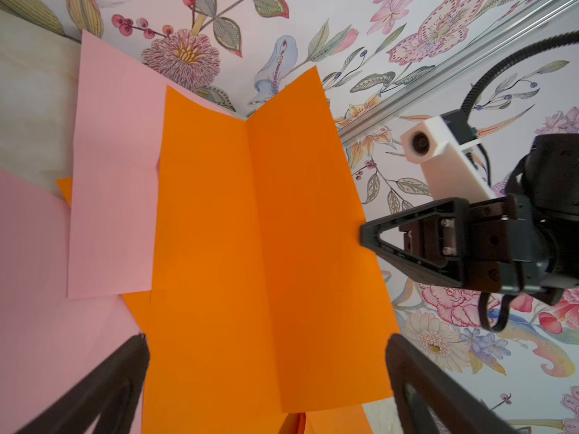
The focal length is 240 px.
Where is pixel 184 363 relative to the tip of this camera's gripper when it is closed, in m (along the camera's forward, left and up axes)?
(0.083, 0.071, -0.055)

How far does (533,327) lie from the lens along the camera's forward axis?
531 millimetres

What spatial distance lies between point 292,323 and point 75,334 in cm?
16.3

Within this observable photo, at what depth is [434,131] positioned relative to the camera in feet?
0.722

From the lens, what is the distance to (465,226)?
19.9cm

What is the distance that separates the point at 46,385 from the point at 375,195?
25.83 inches

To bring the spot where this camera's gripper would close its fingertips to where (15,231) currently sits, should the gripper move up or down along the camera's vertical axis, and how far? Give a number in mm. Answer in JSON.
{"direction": "up", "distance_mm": 40}

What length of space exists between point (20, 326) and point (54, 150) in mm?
110

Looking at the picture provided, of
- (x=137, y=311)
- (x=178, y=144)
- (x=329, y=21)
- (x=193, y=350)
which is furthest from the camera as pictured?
(x=329, y=21)

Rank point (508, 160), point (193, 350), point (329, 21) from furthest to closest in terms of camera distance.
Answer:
point (508, 160) → point (329, 21) → point (193, 350)

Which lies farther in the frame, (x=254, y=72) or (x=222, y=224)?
(x=254, y=72)

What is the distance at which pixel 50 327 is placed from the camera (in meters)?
0.126

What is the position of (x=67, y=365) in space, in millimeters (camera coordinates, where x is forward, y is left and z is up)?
(127, 125, -78)

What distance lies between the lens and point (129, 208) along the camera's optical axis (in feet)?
0.604

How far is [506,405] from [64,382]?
0.772m

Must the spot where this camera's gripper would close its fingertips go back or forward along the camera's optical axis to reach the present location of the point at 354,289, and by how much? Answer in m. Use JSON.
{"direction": "forward", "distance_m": 0.106}

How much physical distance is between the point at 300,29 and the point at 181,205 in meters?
0.253

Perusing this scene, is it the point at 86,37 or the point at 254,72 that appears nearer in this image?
the point at 86,37

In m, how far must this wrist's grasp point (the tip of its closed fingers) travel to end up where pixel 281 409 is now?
0.180

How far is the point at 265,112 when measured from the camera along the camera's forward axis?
0.294 meters

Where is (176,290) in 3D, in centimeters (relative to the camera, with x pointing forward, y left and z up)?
(19.0, 9.2, -5.5)

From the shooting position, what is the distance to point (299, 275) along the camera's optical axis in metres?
0.232

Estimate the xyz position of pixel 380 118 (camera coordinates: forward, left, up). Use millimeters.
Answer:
(620, -223, 229)

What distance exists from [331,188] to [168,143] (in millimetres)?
161

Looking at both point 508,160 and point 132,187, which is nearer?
point 132,187

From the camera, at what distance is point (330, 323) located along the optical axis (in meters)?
0.208

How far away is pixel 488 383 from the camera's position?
57.0 cm
